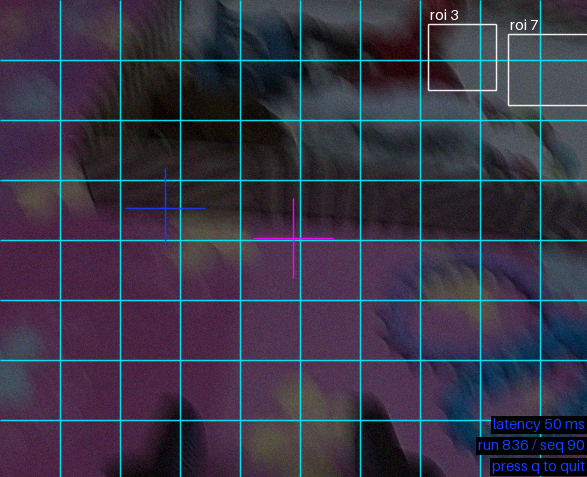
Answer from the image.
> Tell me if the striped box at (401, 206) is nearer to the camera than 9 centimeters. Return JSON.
{"answer": false}
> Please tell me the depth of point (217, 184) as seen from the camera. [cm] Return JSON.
{"answer_cm": 22.3}
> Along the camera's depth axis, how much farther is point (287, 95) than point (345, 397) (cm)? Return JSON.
{"answer_cm": 12.1}
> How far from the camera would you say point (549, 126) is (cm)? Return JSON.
{"answer_cm": 29.1}
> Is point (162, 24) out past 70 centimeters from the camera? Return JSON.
{"answer": false}
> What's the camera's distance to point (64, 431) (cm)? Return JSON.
{"answer_cm": 17.0}
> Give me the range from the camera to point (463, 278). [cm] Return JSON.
{"answer_cm": 22.3}
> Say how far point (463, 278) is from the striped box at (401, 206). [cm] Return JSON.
{"answer_cm": 4.0}
